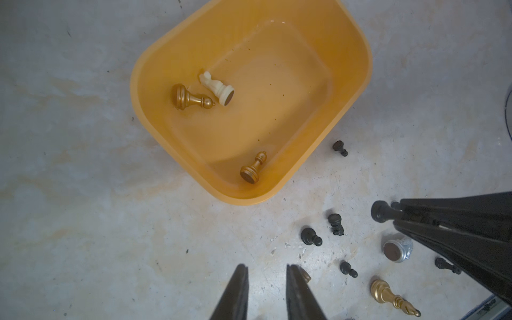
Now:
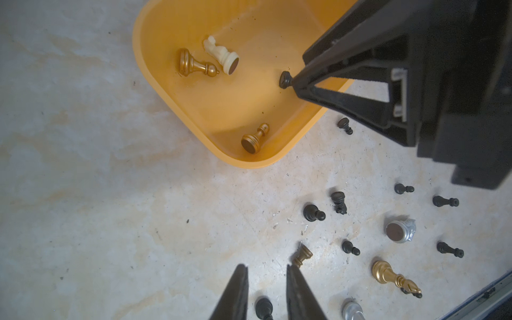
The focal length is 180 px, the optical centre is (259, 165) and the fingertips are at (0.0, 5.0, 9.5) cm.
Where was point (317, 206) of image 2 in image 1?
[314, 229]
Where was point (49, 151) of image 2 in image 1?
[51, 190]
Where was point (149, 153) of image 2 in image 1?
[148, 186]
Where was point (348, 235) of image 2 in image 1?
[346, 256]
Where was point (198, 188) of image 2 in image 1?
[196, 218]
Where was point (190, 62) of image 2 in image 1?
[186, 97]
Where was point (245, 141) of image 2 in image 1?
[244, 173]
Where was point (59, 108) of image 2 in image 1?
[60, 147]
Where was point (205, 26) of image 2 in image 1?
[201, 60]
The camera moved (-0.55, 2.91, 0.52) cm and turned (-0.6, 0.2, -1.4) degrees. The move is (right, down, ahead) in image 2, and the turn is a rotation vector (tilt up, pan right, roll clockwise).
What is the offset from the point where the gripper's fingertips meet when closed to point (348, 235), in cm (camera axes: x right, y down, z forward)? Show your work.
Same point in image 1: (346, 256)
Lens distortion: small, but non-square pixels can throw off triangulation
Depth ≈ 25.1 cm
Right of the camera ≈ 12.3 cm
Down from the camera ≈ 9.1 cm
From the fingertips = (right, down, depth) - fingertips = (12.3, 9.1, 25.1) - (0.0, 5.0, 9.5) = (12.3, 4.1, 15.6) cm
Would the fingertips close on that exact spot? no
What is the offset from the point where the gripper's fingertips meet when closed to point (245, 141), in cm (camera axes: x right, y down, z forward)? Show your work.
Same point in image 1: (244, 173)
Lens distortion: small, but non-square pixels can throw off triangulation
Depth ≈ 20.6 cm
Right of the camera = (x - centre x) × depth / focal length = (245 - 259) × 20.6 / 180 = -1.6 cm
Down from the camera = (y - centre y) × depth / focal length = (141 - 165) × 20.6 / 180 = -2.7 cm
From the fingertips = (right, down, depth) - fingertips = (-1.6, -2.7, 20.6) - (0.0, 5.0, 9.5) = (-1.6, -7.7, 11.1) cm
Would the fingertips close on that exact spot? no
